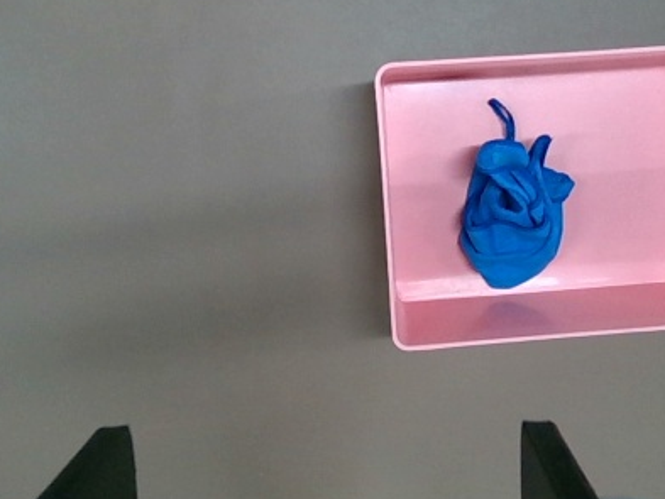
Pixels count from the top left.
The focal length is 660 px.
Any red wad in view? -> no
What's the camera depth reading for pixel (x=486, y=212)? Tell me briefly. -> 0.600 m.
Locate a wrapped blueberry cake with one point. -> I can't see the wrapped blueberry cake here.
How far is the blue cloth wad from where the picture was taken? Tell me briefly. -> It's about 0.593 m away.
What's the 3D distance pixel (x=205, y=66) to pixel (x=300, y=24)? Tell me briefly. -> I'd say 0.097 m.
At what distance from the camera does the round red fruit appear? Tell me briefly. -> I don't see any round red fruit in this image.
